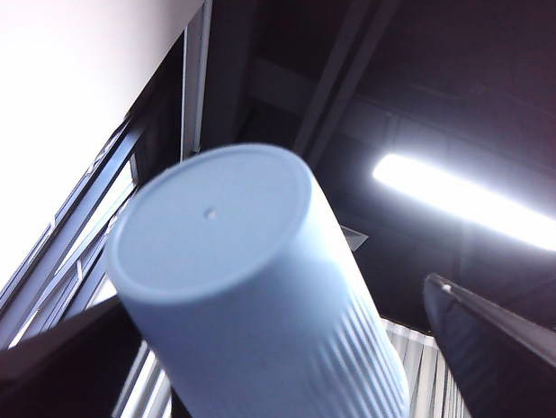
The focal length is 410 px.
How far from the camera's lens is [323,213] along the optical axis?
0.10 metres

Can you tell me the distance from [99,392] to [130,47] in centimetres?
198.8

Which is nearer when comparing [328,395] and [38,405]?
[38,405]

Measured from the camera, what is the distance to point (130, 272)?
0.294 ft

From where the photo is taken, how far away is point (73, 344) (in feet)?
0.29

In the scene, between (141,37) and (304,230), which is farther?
(141,37)

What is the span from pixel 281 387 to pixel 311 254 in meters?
0.03

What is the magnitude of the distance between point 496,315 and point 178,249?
0.07 m

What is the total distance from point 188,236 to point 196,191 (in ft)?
0.05

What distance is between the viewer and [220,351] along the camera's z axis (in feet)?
0.29

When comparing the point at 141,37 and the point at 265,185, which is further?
the point at 141,37

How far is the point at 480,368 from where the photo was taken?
91mm

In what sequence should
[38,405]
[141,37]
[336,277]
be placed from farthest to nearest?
[141,37]
[336,277]
[38,405]

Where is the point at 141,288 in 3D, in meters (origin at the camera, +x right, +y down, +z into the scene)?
(-0.028, 0.017, 0.086)

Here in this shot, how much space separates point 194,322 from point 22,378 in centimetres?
3.0

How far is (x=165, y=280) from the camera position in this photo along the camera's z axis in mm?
86

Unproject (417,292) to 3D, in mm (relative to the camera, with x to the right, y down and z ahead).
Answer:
(42, 25, 122)

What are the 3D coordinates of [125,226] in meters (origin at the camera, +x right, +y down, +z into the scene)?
(-0.037, 0.004, 0.100)

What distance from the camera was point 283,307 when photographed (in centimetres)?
8.6

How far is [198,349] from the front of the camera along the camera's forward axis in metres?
0.09

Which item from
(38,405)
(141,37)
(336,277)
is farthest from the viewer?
(141,37)

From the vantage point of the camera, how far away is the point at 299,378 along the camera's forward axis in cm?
9.2

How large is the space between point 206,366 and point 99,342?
2.5cm
